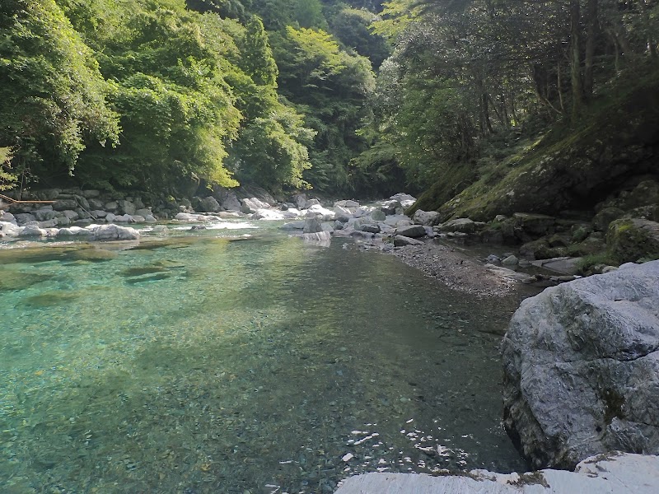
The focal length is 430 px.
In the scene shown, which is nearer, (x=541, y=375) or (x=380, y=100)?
(x=541, y=375)

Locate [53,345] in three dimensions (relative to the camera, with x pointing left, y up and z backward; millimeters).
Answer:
(2862, -1022, -4492)

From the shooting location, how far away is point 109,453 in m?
2.65

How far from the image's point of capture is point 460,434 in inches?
112

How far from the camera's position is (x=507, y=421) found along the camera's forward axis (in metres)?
2.82

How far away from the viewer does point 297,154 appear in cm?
3184

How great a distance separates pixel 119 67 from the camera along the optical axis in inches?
838

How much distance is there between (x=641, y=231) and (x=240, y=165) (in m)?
27.3

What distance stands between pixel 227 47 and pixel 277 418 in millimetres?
33529

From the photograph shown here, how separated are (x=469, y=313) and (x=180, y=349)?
3.49 metres

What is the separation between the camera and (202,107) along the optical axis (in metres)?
21.2

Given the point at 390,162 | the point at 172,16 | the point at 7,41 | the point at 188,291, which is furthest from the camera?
the point at 390,162

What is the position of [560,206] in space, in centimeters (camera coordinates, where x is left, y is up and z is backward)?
(-586, 103, -1097)

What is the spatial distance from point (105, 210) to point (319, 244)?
12.9 metres

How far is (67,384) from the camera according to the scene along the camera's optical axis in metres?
3.59

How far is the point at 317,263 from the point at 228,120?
768 inches

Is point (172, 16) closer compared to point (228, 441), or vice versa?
point (228, 441)

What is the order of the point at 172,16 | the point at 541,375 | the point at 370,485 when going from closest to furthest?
the point at 370,485 < the point at 541,375 < the point at 172,16

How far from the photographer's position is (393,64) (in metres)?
25.6

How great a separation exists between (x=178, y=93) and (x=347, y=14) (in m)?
37.4

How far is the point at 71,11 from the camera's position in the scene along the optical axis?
19.4m

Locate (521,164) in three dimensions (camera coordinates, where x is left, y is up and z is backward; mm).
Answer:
(-5705, 2466, -12883)
